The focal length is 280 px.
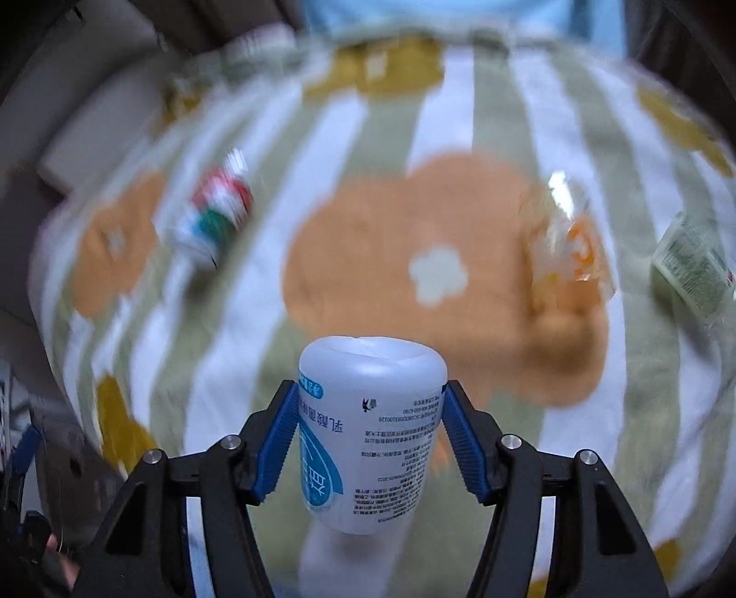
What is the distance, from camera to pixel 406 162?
254 mm

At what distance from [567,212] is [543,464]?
0.150 m

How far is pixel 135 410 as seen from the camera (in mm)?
243

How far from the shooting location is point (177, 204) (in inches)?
13.92

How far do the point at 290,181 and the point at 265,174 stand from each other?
0.053 meters

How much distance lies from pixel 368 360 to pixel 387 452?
0.035m

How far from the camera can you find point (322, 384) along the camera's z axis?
9.5 cm

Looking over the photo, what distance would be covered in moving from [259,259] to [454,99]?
30.9cm

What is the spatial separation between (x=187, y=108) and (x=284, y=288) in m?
0.664

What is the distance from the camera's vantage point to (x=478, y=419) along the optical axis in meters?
0.086

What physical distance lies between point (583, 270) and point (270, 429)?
172 mm

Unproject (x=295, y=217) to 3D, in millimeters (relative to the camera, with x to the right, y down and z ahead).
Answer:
(-74, -95, 267)

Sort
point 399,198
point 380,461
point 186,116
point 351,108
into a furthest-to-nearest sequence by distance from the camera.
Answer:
point 186,116 > point 351,108 > point 399,198 > point 380,461

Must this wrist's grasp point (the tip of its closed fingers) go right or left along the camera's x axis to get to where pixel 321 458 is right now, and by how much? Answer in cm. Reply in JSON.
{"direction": "left", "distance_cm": 1.9}

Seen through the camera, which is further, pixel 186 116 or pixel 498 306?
pixel 186 116

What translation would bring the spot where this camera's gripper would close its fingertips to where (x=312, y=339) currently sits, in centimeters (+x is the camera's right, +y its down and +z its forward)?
(-4.4, -1.6, 8.3)

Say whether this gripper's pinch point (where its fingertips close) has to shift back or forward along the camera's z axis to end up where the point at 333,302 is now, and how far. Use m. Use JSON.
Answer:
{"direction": "forward", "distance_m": 0.089}

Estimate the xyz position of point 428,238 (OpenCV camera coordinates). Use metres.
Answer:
(0.047, -0.058, 0.216)

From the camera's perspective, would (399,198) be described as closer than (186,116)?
Yes

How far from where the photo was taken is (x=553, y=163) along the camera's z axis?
0.209 m

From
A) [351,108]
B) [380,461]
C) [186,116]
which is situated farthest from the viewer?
[186,116]

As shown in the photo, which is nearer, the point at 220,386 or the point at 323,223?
the point at 220,386

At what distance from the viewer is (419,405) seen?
95 mm

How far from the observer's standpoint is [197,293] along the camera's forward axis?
0.273 meters

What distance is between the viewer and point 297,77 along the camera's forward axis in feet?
1.305

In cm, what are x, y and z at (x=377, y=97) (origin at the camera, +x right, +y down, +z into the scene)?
(1.2, -29.9, 30.9)

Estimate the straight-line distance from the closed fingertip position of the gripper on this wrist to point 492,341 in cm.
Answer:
9.5
